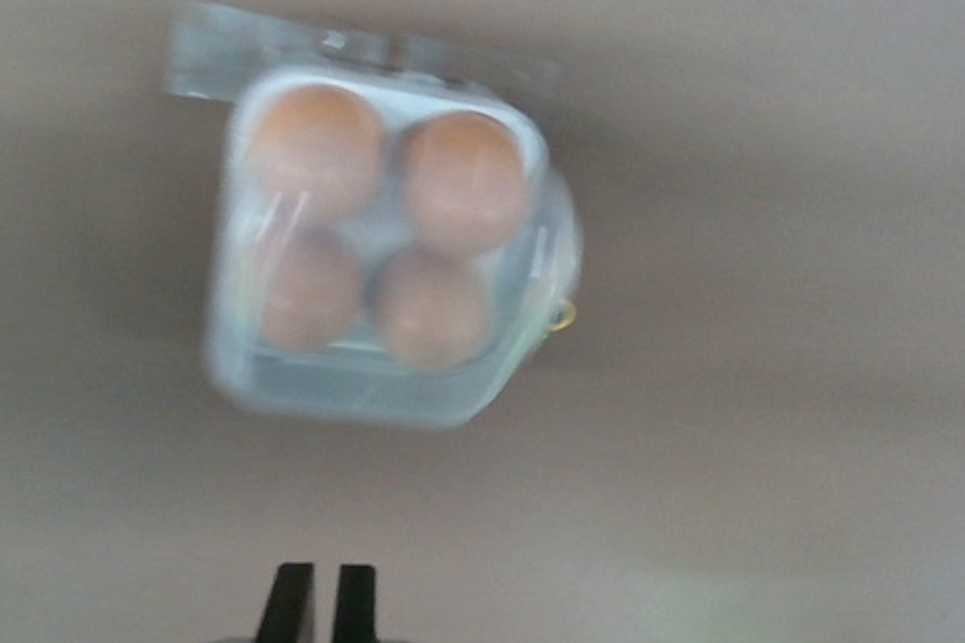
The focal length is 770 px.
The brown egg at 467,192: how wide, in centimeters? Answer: 3.9 centimeters.
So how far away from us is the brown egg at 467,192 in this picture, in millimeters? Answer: 237 millimeters.
